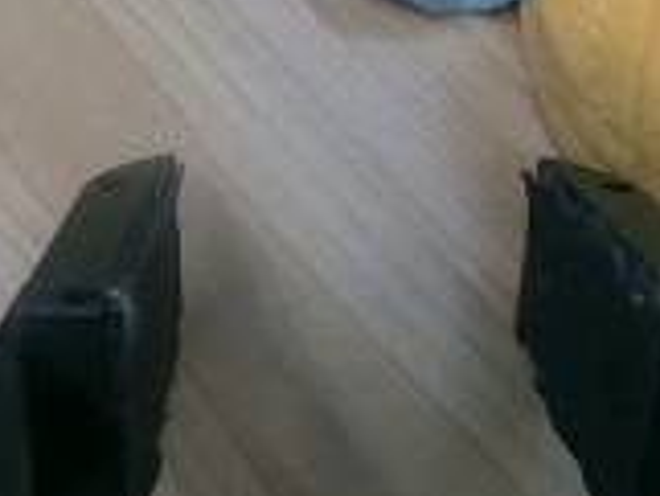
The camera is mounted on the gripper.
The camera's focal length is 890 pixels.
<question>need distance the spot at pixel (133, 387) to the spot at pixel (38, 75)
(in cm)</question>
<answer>Approx. 6.5 cm.</answer>
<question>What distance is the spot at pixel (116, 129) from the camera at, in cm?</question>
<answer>Approx. 11.9 cm.</answer>
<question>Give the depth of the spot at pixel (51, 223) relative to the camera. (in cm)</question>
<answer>Approx. 11.4 cm.</answer>
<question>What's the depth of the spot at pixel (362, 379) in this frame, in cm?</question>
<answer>Approx. 10.9 cm.</answer>
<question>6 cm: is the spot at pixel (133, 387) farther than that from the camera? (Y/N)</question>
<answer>Y.</answer>
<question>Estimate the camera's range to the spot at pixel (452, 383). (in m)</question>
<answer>Approx. 0.110 m.</answer>
